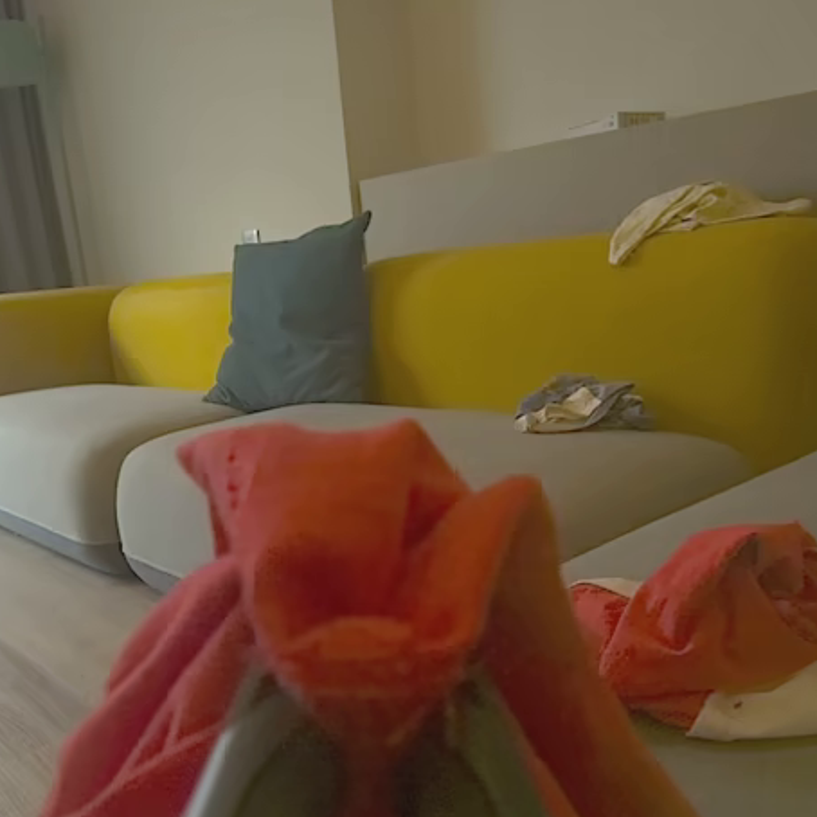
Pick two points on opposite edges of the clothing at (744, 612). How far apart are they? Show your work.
Real span ≈ 12.3 cm
Opposite edges: (737, 525), (754, 737)
Span in the image = √((754 - 737)² + (737 - 525)²) = 213 px
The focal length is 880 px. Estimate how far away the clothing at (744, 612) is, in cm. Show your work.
Distance = focal length × real span / span in the image = 880 × 12.3 / 213 = 50.8 cm
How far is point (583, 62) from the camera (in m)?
1.999
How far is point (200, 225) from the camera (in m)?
2.729
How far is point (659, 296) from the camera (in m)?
1.360
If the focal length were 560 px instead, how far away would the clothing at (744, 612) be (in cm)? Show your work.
Distance = focal length × real span / span in the image = 560 × 12.3 / 213 = 32.3 cm
